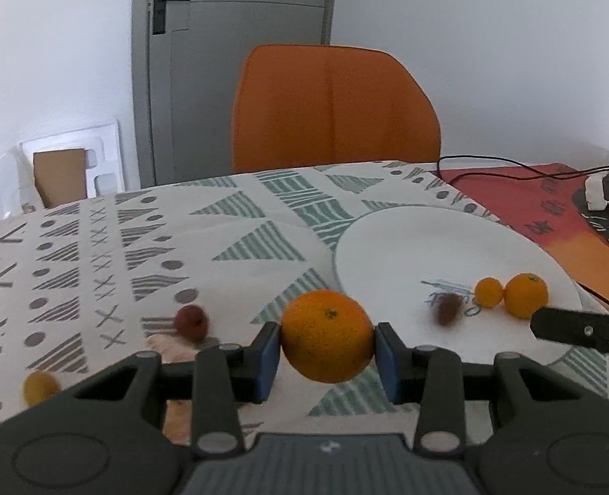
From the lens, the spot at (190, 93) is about 1.464 metres away.
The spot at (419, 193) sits 0.466 metres from the camera.
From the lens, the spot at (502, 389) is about 0.078 metres away.
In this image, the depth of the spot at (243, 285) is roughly 0.298 metres.
